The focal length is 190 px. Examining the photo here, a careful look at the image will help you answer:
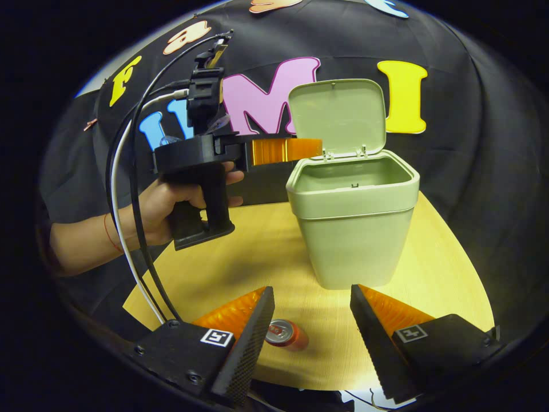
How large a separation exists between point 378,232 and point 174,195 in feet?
0.838

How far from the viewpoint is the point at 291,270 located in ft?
1.475

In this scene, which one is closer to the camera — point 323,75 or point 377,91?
point 377,91

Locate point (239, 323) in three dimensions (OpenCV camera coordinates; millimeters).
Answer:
(-25, 78, 88)

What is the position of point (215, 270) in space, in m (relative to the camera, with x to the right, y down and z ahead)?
(-0.191, 0.224, 0.525)

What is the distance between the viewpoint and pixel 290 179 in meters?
0.287

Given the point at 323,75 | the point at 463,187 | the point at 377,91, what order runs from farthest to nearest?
1. the point at 463,187
2. the point at 323,75
3. the point at 377,91

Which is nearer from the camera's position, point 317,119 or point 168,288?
point 317,119

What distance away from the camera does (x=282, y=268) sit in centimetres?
46.7

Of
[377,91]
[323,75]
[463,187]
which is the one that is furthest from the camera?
[463,187]

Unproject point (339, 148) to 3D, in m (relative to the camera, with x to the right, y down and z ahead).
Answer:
(0.132, -0.140, 0.356)

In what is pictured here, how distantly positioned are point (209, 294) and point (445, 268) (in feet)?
2.014

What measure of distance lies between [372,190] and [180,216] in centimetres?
21.2

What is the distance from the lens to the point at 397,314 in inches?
2.90

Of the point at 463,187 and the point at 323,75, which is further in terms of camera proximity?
the point at 463,187

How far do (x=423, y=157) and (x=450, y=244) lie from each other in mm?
344

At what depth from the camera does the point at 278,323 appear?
223 mm

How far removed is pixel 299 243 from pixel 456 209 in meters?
0.664

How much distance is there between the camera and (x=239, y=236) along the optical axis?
26.14 inches

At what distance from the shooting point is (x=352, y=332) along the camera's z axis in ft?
0.797

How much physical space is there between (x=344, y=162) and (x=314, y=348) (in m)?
0.434

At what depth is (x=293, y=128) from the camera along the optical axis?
514 millimetres

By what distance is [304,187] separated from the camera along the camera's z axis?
1.184ft
